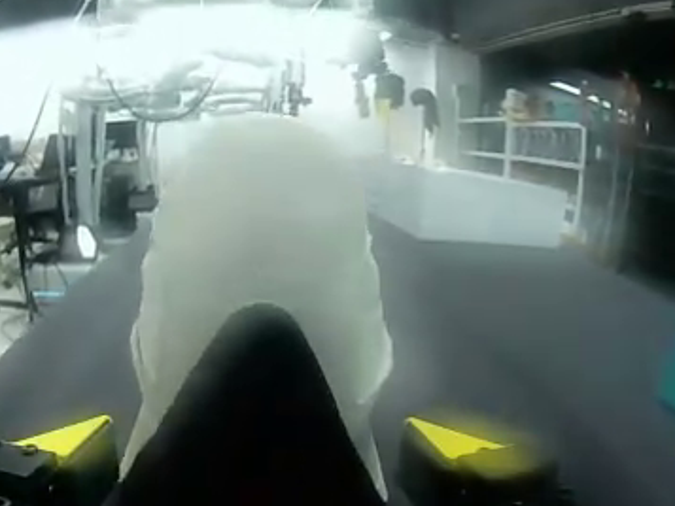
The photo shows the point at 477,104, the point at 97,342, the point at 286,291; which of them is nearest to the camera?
the point at 286,291

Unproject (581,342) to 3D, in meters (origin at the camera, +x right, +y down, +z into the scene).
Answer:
(0.193, 0.064, 0.263)

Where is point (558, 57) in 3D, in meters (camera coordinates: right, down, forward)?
(2.835, -2.399, 3.961)

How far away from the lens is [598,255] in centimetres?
312.2

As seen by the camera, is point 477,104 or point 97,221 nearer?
point 97,221

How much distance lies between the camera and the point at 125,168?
3.64 metres

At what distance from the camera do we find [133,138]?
3603mm

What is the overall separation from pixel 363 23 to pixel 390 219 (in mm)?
384

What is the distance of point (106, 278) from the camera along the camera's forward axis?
0.31m

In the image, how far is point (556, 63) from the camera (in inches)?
158.61

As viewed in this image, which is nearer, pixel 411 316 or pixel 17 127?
pixel 411 316

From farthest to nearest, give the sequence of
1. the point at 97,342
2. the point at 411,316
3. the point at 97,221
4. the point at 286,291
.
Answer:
the point at 97,221
the point at 411,316
the point at 97,342
the point at 286,291

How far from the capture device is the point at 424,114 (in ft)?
16.36

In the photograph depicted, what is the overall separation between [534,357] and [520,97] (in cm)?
446.7

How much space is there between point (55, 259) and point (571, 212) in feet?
12.83

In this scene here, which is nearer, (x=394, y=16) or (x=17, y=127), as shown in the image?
(x=17, y=127)

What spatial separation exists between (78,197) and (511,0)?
15.709 feet

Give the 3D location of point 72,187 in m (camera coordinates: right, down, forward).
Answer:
(-1.454, -0.395, 1.859)

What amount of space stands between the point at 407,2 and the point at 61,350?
571.0cm

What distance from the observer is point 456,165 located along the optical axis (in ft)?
17.24

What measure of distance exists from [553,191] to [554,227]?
0.199 ft

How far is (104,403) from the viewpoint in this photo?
0.496 feet

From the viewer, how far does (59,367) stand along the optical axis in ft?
0.56
